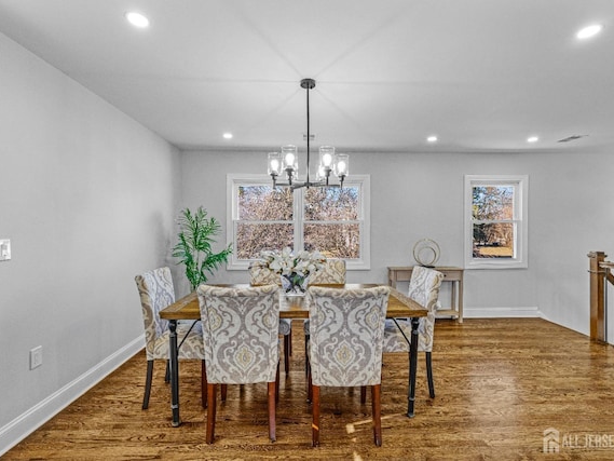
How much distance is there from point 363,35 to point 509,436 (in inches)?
103

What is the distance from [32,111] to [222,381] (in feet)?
6.95

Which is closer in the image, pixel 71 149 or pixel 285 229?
pixel 71 149

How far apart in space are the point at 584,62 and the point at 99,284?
13.4 feet

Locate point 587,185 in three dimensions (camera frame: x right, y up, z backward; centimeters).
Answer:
(422, 68, -566)

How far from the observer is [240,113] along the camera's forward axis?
3743 mm

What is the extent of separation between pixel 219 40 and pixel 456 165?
432cm

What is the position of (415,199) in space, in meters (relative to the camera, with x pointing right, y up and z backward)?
(1.62, 0.46, -5.60)

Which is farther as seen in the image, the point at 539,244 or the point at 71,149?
the point at 539,244

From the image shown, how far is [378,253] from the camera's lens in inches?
219

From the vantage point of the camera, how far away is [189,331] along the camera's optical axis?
2628 mm

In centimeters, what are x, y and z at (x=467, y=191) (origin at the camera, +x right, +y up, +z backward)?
(239, 58, -561)

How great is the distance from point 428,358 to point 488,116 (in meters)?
2.52

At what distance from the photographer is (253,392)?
3.02 m

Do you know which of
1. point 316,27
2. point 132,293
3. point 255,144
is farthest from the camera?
point 255,144

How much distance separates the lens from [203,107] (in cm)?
356

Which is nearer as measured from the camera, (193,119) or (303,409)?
(303,409)

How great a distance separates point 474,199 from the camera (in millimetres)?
5729

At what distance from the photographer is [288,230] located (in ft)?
18.3

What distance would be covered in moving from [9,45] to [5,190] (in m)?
0.88

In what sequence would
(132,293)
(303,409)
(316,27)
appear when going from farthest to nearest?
(132,293) → (303,409) → (316,27)

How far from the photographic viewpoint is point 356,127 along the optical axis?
4266 millimetres

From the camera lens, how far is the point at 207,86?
10.0 ft
